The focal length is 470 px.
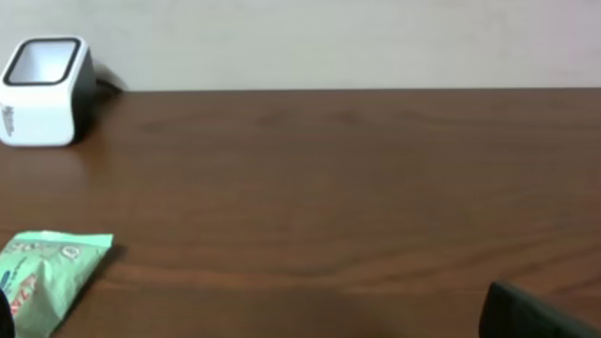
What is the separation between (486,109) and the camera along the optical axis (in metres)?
0.560

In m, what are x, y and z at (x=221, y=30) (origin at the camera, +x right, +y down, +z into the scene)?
(-0.096, -0.166, 0.548)

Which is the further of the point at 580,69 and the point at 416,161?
the point at 580,69

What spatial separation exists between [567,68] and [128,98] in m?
0.540

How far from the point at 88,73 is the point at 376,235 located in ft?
1.163

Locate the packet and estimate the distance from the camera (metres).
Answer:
[36, 279], 0.268 metres

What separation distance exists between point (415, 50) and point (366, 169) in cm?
21.0

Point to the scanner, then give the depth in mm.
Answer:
(45, 93), 430 mm

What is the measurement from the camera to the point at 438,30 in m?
0.567

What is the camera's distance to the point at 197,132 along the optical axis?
49.4 cm

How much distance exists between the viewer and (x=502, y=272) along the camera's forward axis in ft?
1.117

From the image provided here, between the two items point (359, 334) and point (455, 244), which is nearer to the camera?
point (359, 334)

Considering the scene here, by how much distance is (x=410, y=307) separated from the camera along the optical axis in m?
0.310

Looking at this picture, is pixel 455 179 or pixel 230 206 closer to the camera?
pixel 230 206

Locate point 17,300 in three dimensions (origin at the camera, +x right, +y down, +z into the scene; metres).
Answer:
(-0.165, 0.077, 0.254)

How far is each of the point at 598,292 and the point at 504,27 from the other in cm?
34.7

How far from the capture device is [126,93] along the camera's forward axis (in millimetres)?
574

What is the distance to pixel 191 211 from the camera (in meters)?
0.381

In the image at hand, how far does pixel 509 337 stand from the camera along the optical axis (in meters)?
0.093
